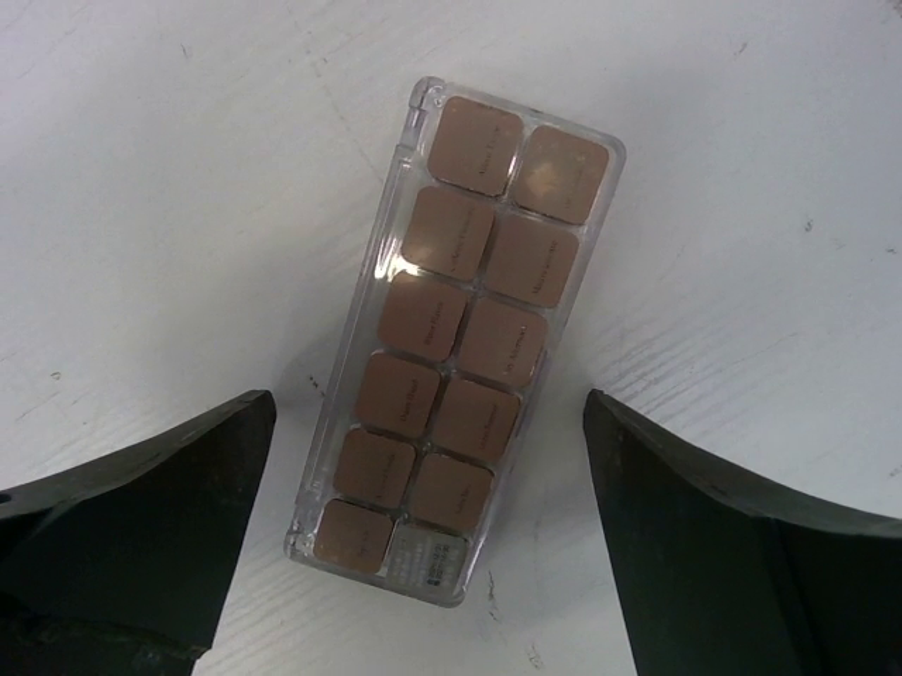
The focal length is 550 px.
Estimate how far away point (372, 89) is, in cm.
13.5
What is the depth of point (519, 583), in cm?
16.1
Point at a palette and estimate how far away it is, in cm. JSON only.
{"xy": [499, 186], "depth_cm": 13.1}
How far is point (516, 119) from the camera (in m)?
0.128
